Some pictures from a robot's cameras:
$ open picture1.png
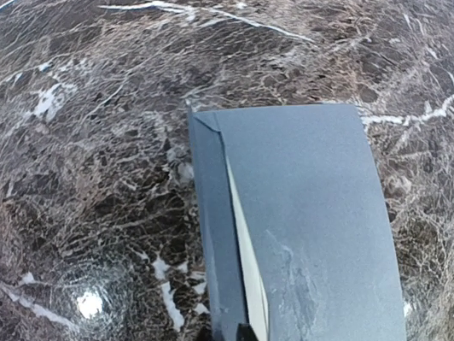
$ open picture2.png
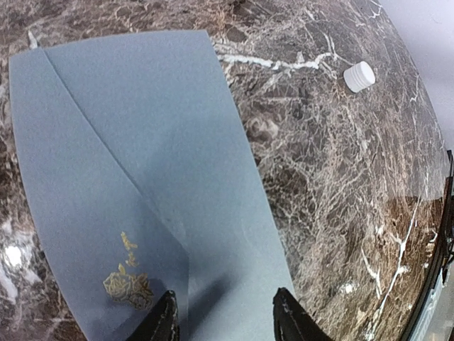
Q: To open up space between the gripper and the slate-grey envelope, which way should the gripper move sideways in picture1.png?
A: left
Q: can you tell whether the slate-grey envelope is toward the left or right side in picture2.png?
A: left
